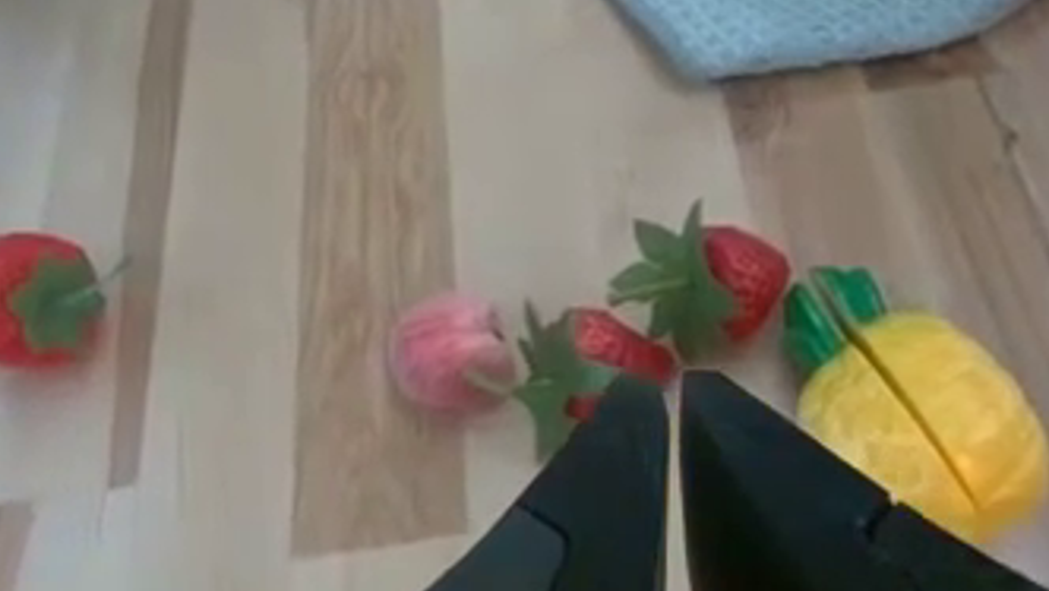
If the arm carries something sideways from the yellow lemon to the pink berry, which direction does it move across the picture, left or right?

left

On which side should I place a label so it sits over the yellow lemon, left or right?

right

